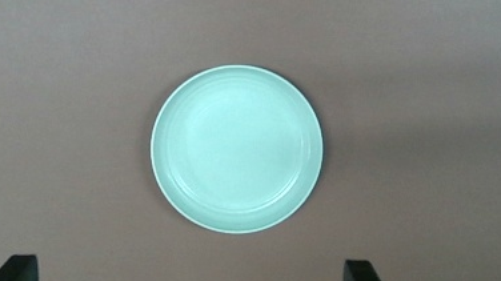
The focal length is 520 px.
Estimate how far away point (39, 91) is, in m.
0.614
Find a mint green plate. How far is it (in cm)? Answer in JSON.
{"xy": [236, 137], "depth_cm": 61.3}
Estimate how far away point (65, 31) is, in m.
0.607
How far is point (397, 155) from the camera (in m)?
0.624
